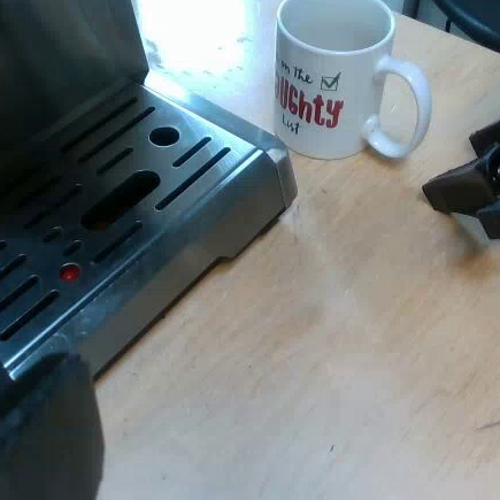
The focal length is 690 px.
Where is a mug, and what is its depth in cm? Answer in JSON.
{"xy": [332, 69], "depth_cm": 44.7}
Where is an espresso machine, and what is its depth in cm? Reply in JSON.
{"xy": [16, 52], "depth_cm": 38.5}
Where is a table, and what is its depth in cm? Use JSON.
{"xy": [372, 328], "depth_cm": 41.7}
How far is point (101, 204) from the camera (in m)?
0.399
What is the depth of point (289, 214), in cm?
47.6
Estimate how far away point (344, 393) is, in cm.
38.8
